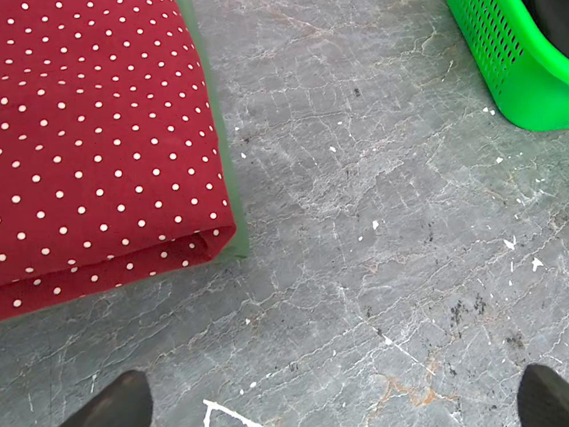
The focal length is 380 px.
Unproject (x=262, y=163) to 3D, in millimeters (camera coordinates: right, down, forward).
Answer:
(-15, -38, 305)

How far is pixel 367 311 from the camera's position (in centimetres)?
26.2

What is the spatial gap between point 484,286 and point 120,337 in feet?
0.809

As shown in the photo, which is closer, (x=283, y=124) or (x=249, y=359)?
(x=249, y=359)

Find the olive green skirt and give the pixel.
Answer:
[239,234]

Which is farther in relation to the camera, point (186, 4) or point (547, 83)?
point (186, 4)

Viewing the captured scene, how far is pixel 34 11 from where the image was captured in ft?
0.837

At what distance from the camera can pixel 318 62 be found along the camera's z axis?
351 mm

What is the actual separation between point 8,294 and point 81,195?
6.1 cm

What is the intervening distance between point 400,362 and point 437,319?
0.130ft

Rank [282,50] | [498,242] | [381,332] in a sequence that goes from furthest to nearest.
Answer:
[282,50], [498,242], [381,332]

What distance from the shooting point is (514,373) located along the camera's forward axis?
9.75 inches

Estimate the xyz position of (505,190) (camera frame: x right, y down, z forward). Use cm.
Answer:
(19.1, -1.9, 30.5)

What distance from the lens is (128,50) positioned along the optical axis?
0.254 meters

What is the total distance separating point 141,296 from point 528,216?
0.299 metres

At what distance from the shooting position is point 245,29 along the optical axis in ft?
1.187

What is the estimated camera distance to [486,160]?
1.038 ft

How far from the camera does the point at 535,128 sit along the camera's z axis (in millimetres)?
321
